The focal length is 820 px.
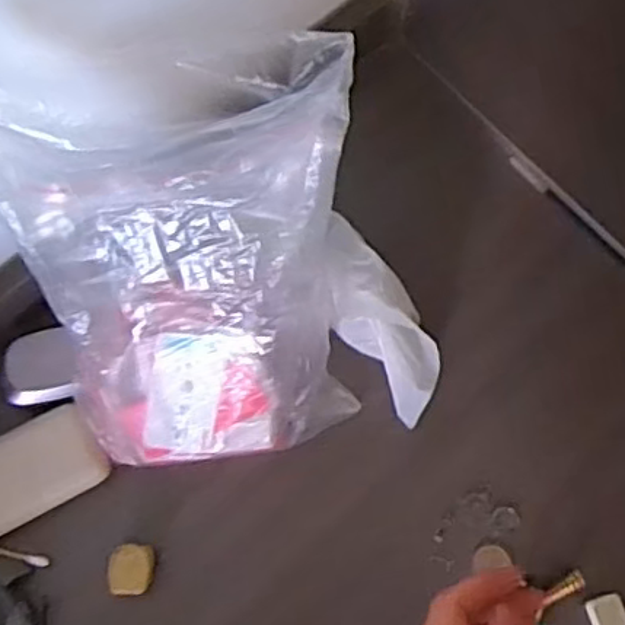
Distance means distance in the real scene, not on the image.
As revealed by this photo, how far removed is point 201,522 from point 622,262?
1.100ft

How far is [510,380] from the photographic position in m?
0.546

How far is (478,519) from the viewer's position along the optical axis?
520mm

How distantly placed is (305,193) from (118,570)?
0.850ft

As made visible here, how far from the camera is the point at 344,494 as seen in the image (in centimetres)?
53.7

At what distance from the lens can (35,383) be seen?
0.520 metres

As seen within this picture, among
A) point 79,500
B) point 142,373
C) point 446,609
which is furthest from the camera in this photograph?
point 79,500

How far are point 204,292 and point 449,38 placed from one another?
1.011ft

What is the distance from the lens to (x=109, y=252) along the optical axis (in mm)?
395

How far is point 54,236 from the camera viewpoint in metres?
0.379

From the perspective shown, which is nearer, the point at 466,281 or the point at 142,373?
the point at 142,373

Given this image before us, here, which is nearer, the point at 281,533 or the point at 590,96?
the point at 281,533

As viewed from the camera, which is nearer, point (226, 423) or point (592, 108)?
point (226, 423)

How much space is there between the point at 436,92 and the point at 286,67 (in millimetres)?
240

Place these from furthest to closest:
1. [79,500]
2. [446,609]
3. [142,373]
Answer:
[79,500] → [142,373] → [446,609]

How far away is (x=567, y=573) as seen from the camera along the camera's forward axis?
1.650 ft

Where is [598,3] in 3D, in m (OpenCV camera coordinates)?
(0.217, -0.234, 0.639)

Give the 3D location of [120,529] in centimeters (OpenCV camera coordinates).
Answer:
(-12.1, 13.7, 51.0)

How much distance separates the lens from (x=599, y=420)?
53.3 centimetres

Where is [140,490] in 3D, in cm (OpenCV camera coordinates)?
(-11.1, 11.5, 52.2)

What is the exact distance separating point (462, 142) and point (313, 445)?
0.239m

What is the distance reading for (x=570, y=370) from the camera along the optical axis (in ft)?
1.790

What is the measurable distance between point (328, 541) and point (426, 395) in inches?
4.74
